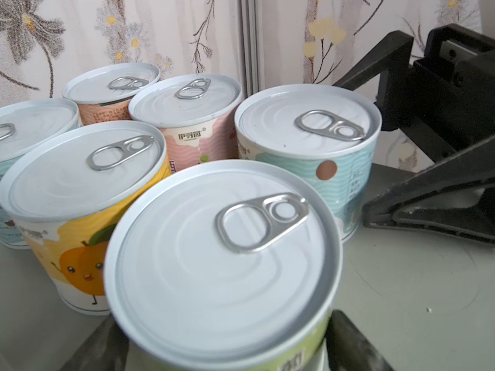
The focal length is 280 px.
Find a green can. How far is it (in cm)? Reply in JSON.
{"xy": [225, 256], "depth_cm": 8.6}
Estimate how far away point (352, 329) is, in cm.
8.1
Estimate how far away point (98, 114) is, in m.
0.197
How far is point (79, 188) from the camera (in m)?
0.123
